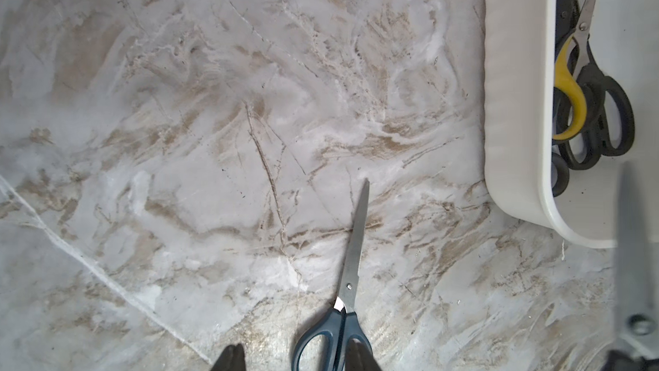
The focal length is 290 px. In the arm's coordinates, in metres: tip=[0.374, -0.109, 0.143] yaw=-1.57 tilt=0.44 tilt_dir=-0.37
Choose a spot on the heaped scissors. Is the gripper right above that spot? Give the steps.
Heaped scissors: pixel (337, 326)
Going straight down, the gripper lands at: (270, 253)
Offset right in the image ≈ 0.051 m
Offset up in the image ≈ -0.054 m
Image right, in the arm's axes = (cos(yaw), sin(yaw)) = (cos(-1.57), sin(-1.57)) = (0.001, -1.000)
Image up, in the arm's axes = (-sin(yaw), cos(yaw)) = (1.000, 0.001)
Move = offset right × image right + offset up × image up = 0.051 × (0.001, -1.000) + (-0.054) × (1.000, 0.001) = (-0.054, -0.051) m
Goal = tip + move = (0.374, -0.109) + (-0.054, -0.051) = (0.320, -0.160) m
Distance to move = √((-0.054)² + (-0.051)²) = 0.074 m
Lined up (within 0.02 m)? 0.074 ≥ 0.02, so no
